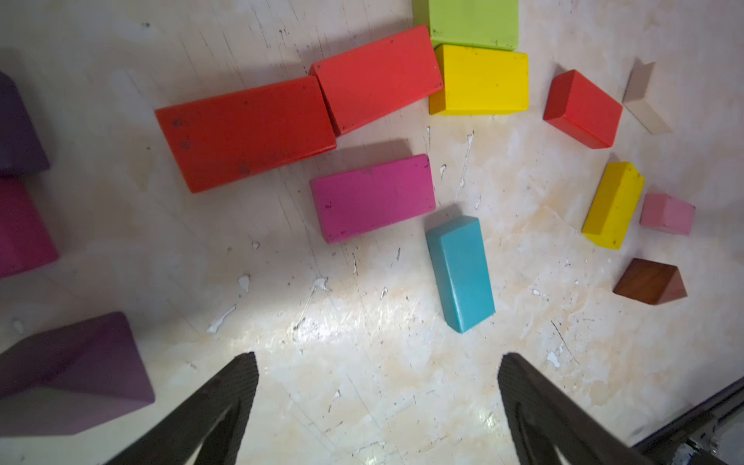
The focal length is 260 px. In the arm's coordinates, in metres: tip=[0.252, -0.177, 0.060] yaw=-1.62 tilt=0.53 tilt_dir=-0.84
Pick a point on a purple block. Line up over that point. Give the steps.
Purple block: pixel (73, 380)
Going straight down, the gripper lands at: (338, 313)
Gap right in the image ~ -0.091 m
Gap up in the image ~ 0.006 m, after correcting for the viewing angle (in raw pixels, the point is below the landing spot)
Image right, in the arm's axes = (cos(yaw), sin(yaw)) = (cos(-1.62), sin(-1.62)) = (-0.049, -0.999)
Image up, in the arm's axes = (-sin(yaw), cos(yaw)) = (0.999, -0.049)
Move = gap right * image right + gap up * image up = -0.091 * (-0.049, -0.999) + 0.006 * (0.999, -0.049) = (0.010, 0.091) m
Target = tip + move = (0.252, -0.177) + (0.010, 0.091) = (0.262, -0.086) m
Distance to move = sqrt(0.010**2 + 0.091**2) = 0.092 m
Lined up before the move (within 0.02 m)? 0.092 >= 0.02, so no
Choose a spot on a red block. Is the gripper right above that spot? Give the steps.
Red block: pixel (238, 134)
Going straight down, the gripper lands at: (338, 313)
Gap right in the image ~ -0.042 m
Gap up in the image ~ 0.082 m
Image right, in the arm's axes = (cos(yaw), sin(yaw)) = (cos(-1.62), sin(-1.62)) = (-0.049, -0.999)
Image up, in the arm's axes = (-sin(yaw), cos(yaw)) = (0.999, -0.049)
Move = gap right * image right + gap up * image up = -0.042 * (-0.049, -0.999) + 0.082 * (0.999, -0.049) = (0.084, 0.038) m
Target = tip + move = (0.252, -0.177) + (0.084, 0.038) = (0.336, -0.139) m
Distance to move = sqrt(0.084**2 + 0.038**2) = 0.092 m
Lined up (within 0.02 m)? 0.092 >= 0.02, so no
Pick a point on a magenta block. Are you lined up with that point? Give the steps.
Magenta block: pixel (365, 199)
Going straight down, the gripper lands at: (338, 313)
Gap right in the image ~ 0.010 m
Gap up in the image ~ 0.058 m
Image right, in the arm's axes = (cos(yaw), sin(yaw)) = (cos(-1.62), sin(-1.62)) = (-0.049, -0.999)
Image up, in the arm's axes = (-sin(yaw), cos(yaw)) = (0.999, -0.049)
Move = gap right * image right + gap up * image up = 0.010 * (-0.049, -0.999) + 0.058 * (0.999, -0.049) = (0.057, -0.013) m
Target = tip + move = (0.252, -0.177) + (0.057, -0.013) = (0.309, -0.190) m
Distance to move = sqrt(0.057**2 + (-0.013)**2) = 0.058 m
Lined up (within 0.02 m)? 0.058 >= 0.02, so no
